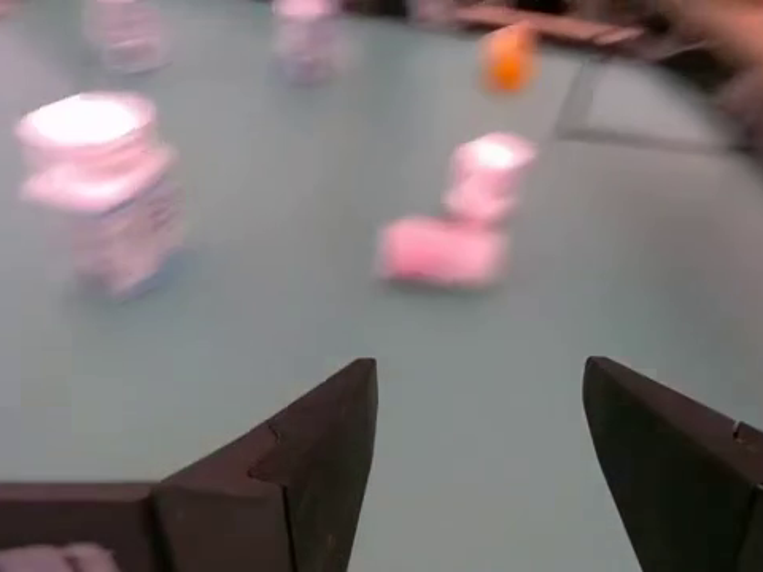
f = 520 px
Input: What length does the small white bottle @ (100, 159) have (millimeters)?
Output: 94 millimeters
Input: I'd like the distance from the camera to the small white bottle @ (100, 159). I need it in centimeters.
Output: 21.4 centimeters
